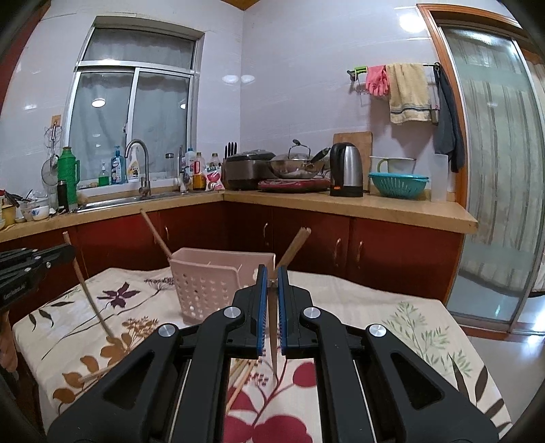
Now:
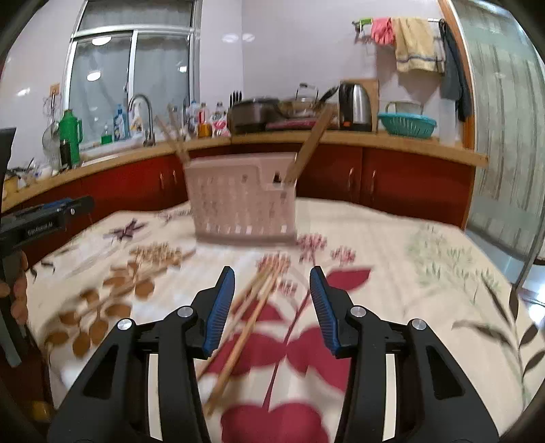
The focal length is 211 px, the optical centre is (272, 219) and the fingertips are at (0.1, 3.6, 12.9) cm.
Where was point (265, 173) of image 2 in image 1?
[244, 274]
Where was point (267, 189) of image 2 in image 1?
[245, 287]
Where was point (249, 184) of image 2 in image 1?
[228, 284]
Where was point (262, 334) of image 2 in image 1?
[235, 417]
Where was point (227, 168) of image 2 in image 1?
[208, 268]
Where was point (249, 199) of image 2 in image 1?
[229, 295]
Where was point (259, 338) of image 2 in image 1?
[232, 420]
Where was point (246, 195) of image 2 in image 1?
[226, 292]
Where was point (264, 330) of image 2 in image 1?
[237, 414]
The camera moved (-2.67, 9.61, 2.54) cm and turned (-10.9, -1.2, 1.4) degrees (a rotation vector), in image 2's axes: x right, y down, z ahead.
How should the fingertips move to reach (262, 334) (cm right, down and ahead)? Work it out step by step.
In image 1: (235, 417)
Lens distortion: too large to triangulate
Depth by eye ≈ 19.2 cm
Right of the camera ≈ -1.0 cm
Down from the camera ≈ 11.8 cm
From the fingertips = (right, down, depth) - fingertips = (-1.0, 11.8, 19.2) - (0.1, 3.6, 12.9) = (-1.1, 8.2, 6.3) cm
Would the fingertips close on that exact spot? no
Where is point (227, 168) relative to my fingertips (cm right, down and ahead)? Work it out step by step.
In image 1: (208, 268)
Lens distortion: too large to triangulate
Depth by eye ≈ 30.4 cm
Right of the camera ≈ -6.8 cm
Down from the camera ≈ -7.7 cm
From the fingertips = (right, down, depth) - fingertips = (-6.8, -7.7, 30.4) - (0.1, 3.6, 12.9) = (-6.9, -11.3, 17.5) cm
Would the fingertips close on that exact spot? no
